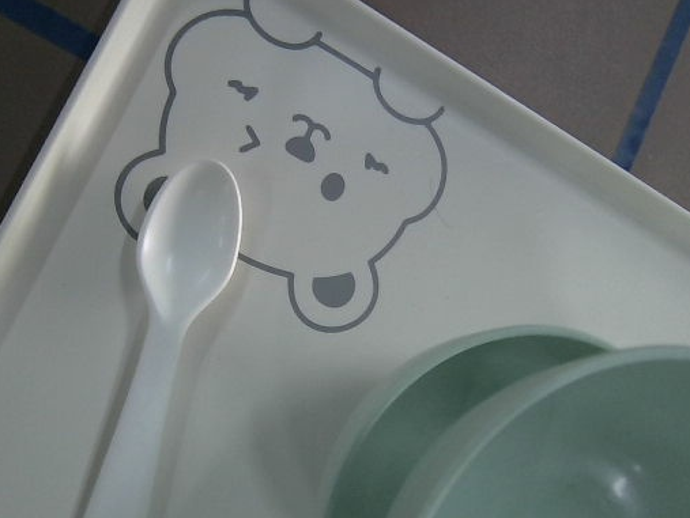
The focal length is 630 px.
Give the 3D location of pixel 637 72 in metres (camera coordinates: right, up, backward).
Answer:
(0.125, 0.080, -0.279)

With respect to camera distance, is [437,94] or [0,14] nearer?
[0,14]

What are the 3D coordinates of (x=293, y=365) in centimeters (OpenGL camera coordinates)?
(-1.9, -3.9, -23.1)

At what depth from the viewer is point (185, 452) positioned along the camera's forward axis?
21.9 cm

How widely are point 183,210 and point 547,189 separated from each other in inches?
5.79

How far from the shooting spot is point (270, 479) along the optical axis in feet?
0.74

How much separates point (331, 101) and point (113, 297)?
106mm

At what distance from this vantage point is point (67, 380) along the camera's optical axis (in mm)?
208

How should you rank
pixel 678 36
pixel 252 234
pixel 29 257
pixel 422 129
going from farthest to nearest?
1. pixel 678 36
2. pixel 422 129
3. pixel 252 234
4. pixel 29 257

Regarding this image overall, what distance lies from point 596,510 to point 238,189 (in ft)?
0.52

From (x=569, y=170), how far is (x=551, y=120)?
2.2 cm

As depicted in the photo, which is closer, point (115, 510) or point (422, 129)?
point (115, 510)

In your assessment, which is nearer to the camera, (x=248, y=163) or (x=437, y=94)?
(x=248, y=163)

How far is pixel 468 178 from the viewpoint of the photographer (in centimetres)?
25.3

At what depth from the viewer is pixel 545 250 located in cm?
26.3

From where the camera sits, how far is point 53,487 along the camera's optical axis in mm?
206

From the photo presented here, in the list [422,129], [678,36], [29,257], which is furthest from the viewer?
[678,36]

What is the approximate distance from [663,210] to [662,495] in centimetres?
12.7

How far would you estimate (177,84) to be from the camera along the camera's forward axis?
22.2 cm

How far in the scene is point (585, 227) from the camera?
268mm

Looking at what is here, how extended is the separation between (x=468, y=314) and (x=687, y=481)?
0.09 metres

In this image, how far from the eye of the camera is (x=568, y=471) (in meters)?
0.20

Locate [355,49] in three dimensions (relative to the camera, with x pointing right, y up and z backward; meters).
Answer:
(0.004, 0.078, -0.241)
